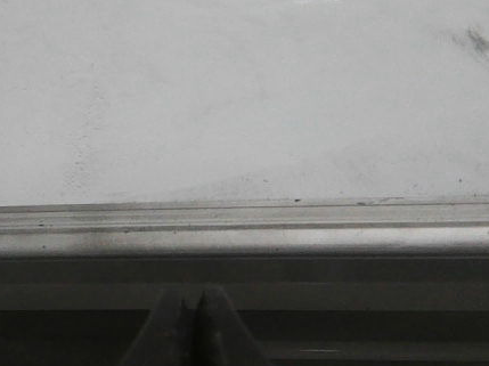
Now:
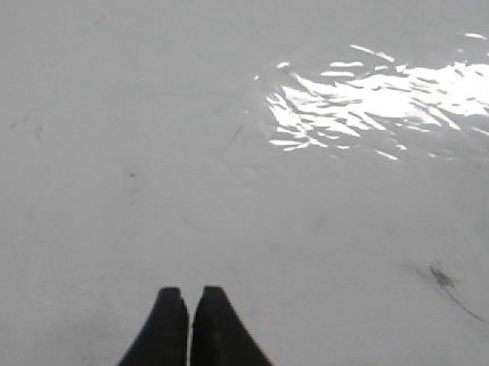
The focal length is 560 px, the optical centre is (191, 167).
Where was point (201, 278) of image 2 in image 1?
[203, 60]
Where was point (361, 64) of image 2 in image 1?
out of view
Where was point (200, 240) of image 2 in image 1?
[201, 18]
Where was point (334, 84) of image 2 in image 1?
out of view
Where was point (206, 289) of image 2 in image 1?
on the gripper
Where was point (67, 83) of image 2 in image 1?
out of view
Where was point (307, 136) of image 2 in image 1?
out of view
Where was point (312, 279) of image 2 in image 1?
[332, 55]
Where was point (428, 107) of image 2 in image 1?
out of view
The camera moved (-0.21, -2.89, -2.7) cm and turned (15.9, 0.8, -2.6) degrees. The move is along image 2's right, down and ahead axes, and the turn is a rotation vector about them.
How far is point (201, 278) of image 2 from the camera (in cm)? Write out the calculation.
Same point in image 1: (203, 60)
Lens distortion: small
Without the rotation = (203, 60) rotated by (-15.9, -0.8, 2.6) degrees = (196, 217)
Disparity in y = 217 - 278 = -61 px
Pixels from centre = 217 - 167 = 50 px
Depth = (focal length * move down - pixels from centre * move ahead) / disparity = (560 * (-2.89) - 50 * (-2.7)) / (-61) = (-1618.4 - (-135)) / (-61) = -1483.4 / (-61) = 24.3 cm
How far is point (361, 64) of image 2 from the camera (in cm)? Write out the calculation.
Same point in image 1: out of view, so can't triangulate
Depth by eye ≈ 28.1 cm
